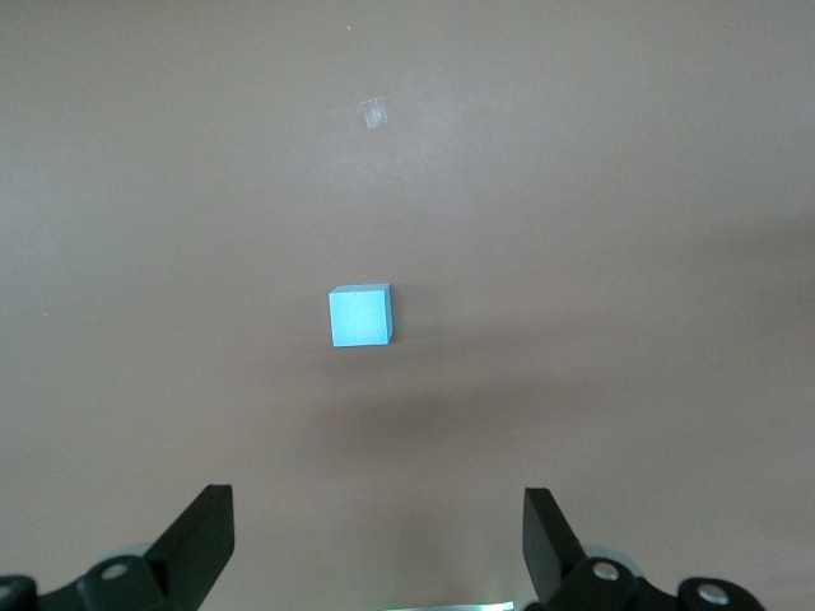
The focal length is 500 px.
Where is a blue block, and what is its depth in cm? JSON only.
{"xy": [361, 306], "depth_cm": 54.4}
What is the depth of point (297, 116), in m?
0.545
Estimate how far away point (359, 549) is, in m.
0.655
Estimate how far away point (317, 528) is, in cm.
65.1
